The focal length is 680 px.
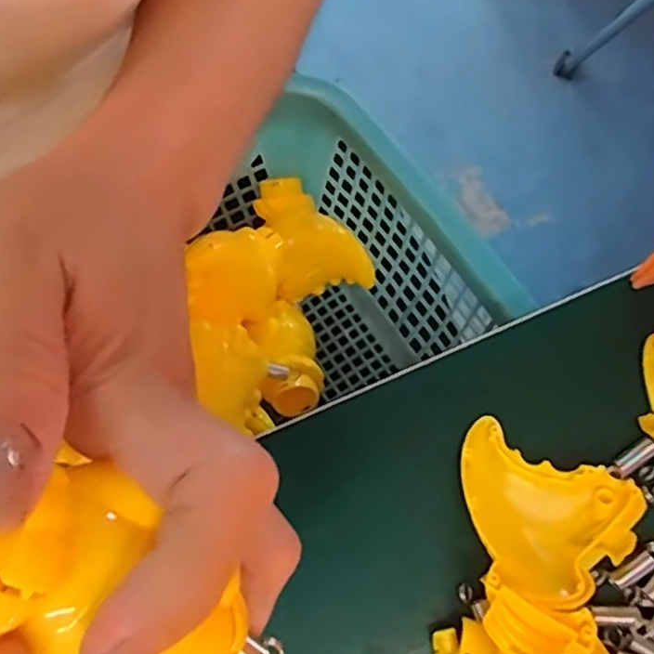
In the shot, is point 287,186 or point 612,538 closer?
point 612,538

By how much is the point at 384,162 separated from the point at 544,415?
144 mm

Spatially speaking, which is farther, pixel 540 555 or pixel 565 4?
pixel 565 4

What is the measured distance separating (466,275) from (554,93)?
0.987 metres

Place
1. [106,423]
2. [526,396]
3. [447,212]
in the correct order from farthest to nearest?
1. [447,212]
2. [526,396]
3. [106,423]

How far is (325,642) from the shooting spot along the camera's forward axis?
234 mm

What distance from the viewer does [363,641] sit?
232 mm

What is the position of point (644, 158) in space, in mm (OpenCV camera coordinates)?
(526, -281, 1140)

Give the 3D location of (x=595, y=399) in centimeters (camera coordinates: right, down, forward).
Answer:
(9.8, 2.7, 25.3)

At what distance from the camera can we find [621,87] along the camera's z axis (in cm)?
120.4

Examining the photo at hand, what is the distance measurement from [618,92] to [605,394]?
3.669 ft

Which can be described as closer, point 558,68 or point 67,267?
point 67,267

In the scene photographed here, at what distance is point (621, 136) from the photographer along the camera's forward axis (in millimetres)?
1155

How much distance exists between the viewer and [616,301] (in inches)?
10.45

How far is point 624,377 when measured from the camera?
0.843 feet

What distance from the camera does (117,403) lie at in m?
0.131

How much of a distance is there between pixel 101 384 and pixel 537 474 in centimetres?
16.1

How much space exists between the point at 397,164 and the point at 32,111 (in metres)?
0.165

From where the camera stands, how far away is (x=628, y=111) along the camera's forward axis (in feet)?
3.883

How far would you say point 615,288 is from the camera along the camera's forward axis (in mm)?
267

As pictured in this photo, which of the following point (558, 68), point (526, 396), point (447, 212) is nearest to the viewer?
point (526, 396)

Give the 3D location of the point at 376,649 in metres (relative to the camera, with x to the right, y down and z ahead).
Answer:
(0.016, 0.108, 0.231)
